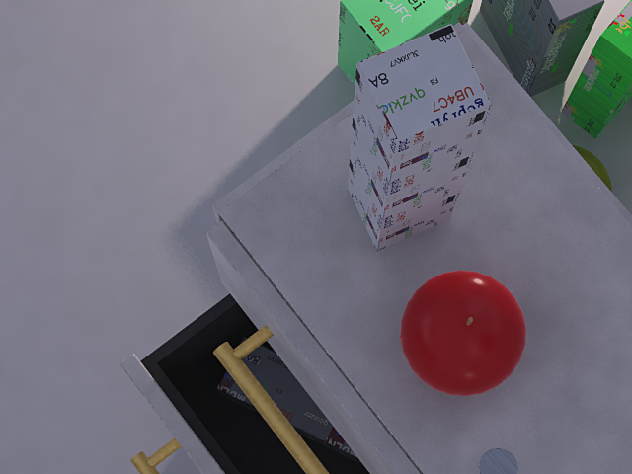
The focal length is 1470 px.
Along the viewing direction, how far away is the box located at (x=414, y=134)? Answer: ~0.63 m
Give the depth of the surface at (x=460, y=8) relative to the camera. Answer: ~1.22 m
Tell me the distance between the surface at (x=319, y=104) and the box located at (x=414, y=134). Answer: ~0.72 m
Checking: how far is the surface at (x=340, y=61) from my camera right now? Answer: ~1.33 m
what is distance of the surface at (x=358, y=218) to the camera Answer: ~0.83 m
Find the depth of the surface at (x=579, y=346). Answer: ~0.82 m
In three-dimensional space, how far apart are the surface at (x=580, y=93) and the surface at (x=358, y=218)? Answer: ~0.50 m
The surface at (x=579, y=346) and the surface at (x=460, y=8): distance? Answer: ~0.47 m
